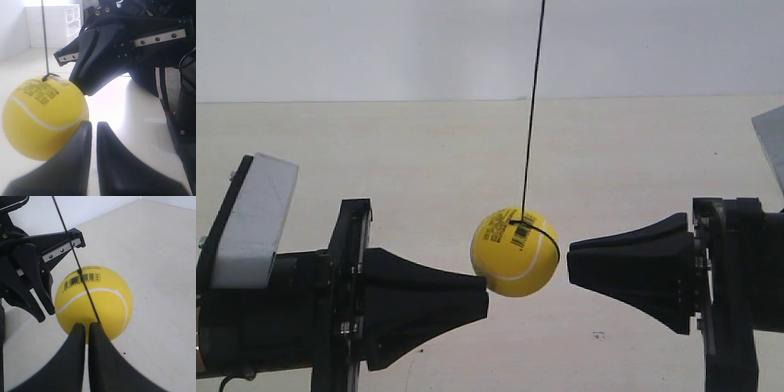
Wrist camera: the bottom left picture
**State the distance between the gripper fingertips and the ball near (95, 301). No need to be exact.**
About 2 centimeters from the ball near (95, 301).

